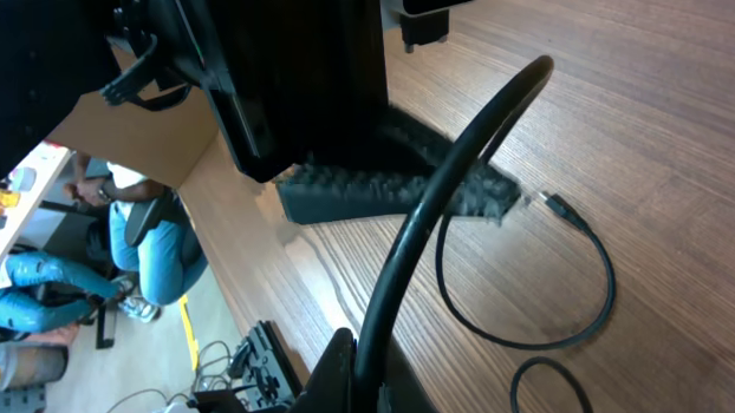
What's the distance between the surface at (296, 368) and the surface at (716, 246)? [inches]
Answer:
Straight-line distance, the surface at (296, 368) to the surface at (716, 246): 18.4 inches.
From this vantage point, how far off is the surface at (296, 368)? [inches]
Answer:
The surface at (296, 368) lies at roughly 20.1 inches from the camera.
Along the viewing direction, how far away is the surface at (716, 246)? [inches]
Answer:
In this image, the depth of the surface at (716, 246) is roughly 12.2 inches.
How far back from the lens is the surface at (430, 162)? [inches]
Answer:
The estimated depth of the surface at (430, 162) from the camera is 5.5 inches.
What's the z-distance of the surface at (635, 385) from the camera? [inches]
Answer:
The camera sees the surface at (635, 385) at a depth of 12.4 inches.
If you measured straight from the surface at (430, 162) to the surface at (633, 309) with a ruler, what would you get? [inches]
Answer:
The surface at (430, 162) and the surface at (633, 309) sit about 11.7 inches from each other.
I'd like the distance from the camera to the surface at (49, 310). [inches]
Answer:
From where the picture was taken, the surface at (49, 310) is about 78.6 inches away.
